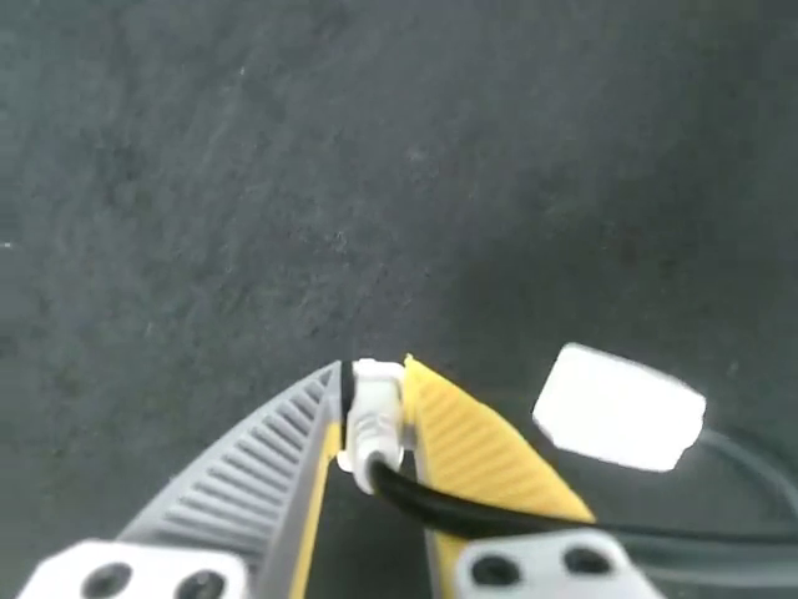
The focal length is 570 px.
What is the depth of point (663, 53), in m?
0.17
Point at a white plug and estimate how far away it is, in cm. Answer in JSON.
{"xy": [374, 423], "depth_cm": 11.7}
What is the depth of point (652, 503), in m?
0.22
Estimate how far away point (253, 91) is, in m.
0.16
